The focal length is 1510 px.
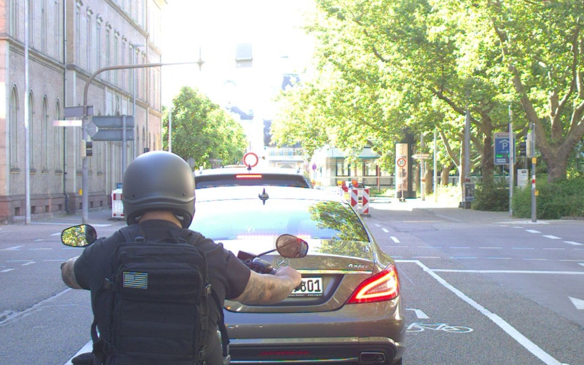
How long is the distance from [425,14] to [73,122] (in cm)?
2316

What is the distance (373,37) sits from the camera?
252 ft

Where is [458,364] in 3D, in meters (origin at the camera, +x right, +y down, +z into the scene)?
(1.36, 1.47, 12.25)

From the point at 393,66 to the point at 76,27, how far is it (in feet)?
69.9

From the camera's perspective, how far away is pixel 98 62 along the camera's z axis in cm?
6413

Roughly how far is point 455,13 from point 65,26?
609 inches

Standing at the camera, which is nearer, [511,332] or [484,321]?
[511,332]

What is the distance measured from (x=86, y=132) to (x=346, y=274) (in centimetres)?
5185

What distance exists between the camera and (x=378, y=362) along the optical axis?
31.9ft

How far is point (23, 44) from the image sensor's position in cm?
4897

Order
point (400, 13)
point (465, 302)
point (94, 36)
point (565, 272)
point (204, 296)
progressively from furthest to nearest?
point (400, 13) → point (94, 36) → point (565, 272) → point (465, 302) → point (204, 296)

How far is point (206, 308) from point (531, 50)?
54700mm

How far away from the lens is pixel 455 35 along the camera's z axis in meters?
59.7

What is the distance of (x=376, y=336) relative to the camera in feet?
31.6

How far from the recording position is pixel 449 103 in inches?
2944

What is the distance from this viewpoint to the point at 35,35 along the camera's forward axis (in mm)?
51535

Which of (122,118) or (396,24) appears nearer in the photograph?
(122,118)

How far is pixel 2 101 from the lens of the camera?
4840 cm

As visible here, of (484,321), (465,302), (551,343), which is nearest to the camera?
(551,343)

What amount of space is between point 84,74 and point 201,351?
56.7 meters

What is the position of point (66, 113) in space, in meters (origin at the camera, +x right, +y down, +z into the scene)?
(-8.61, -2.62, 57.75)

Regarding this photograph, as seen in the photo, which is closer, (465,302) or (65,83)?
(465,302)

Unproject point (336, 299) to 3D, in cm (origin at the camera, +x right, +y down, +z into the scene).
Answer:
(29, 75, 978)
